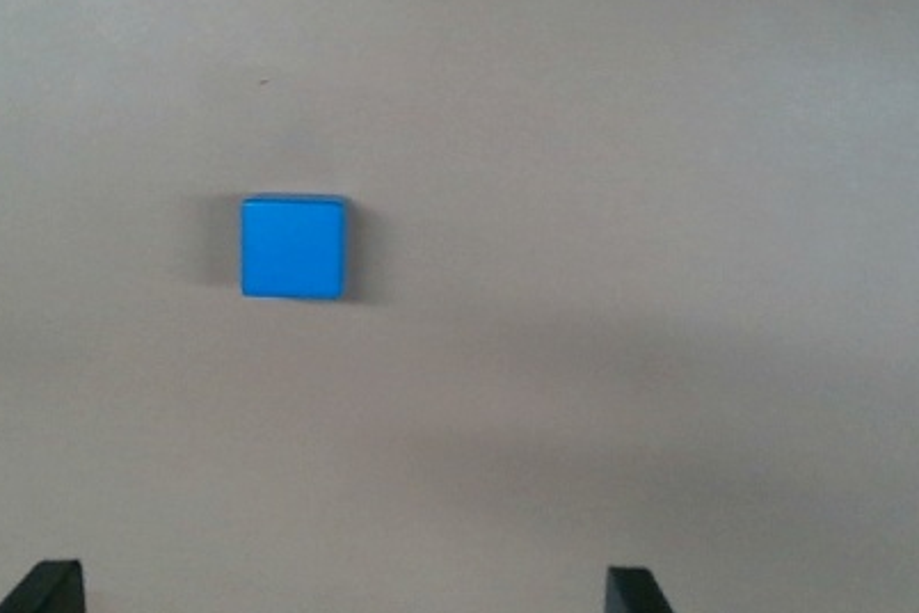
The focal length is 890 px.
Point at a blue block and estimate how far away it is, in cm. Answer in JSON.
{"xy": [293, 245], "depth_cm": 44.2}
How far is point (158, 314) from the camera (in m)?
0.496
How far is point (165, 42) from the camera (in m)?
0.472
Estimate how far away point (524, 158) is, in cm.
48.8
